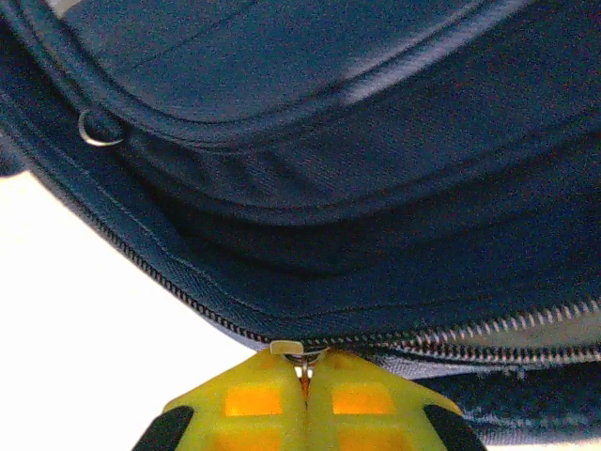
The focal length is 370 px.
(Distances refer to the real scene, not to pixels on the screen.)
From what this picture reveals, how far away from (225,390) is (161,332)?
115 mm

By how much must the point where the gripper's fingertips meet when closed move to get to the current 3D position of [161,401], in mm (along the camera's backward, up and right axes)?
(-75, -45, -66)

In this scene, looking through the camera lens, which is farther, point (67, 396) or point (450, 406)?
point (67, 396)

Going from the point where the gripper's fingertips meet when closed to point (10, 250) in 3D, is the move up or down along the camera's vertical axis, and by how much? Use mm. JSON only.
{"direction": "up", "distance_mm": 23}

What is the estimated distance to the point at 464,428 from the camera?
0.056 meters

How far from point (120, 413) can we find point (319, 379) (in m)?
0.146

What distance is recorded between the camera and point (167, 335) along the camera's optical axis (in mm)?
170

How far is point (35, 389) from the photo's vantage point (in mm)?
183

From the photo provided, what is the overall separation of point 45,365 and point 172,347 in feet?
0.235

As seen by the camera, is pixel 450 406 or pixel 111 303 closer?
pixel 450 406

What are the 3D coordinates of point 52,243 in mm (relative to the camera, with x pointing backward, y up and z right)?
(-187, -7, -128)

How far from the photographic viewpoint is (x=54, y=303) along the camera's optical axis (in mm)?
184

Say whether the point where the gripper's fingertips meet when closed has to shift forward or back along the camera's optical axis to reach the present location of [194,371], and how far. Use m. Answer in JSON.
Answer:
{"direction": "forward", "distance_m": 0.073}

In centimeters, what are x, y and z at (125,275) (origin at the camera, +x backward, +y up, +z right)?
(-17.7, -2.2, -8.5)

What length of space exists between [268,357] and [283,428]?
0.027 meters

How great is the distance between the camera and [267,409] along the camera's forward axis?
7.2 cm

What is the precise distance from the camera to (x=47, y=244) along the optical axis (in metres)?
0.187

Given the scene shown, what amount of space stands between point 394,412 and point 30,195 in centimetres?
21.0

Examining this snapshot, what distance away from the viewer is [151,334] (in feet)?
0.564

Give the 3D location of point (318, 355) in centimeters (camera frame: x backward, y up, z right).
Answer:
(-8.4, -2.9, 0.4)

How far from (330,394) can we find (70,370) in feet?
0.553

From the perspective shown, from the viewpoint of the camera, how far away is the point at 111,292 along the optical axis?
17.8cm

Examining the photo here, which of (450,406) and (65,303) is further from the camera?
(65,303)

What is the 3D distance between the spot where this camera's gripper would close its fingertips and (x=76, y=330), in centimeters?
14.4

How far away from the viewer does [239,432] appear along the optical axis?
0.190 ft
